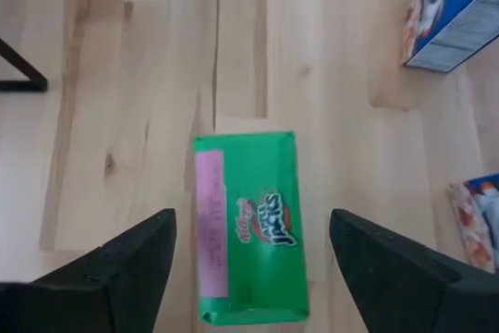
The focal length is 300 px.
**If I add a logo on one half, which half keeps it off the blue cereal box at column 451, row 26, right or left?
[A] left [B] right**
[A] left

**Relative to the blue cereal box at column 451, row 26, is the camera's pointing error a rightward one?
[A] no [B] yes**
[A] no

